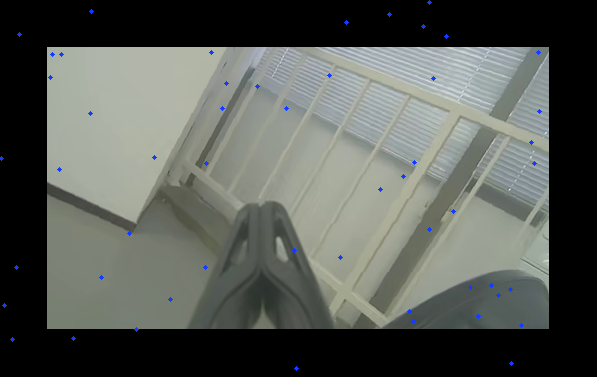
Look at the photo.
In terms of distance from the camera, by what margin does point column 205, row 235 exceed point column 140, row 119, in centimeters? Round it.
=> Approximately 31 cm.
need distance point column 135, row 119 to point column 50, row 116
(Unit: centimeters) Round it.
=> About 28 cm.
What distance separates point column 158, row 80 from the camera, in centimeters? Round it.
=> Its depth is about 125 cm.
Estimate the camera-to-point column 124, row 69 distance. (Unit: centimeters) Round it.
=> It's 121 cm away.
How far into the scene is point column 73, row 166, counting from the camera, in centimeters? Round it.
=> I'd estimate 128 cm.
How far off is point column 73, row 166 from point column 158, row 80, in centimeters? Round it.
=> Best guess: 44 cm.
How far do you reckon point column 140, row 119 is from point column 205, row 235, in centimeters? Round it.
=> About 57 cm apart.
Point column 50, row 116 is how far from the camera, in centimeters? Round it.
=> I'd say 121 cm.
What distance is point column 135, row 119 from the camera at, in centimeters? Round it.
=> Approximately 128 cm.
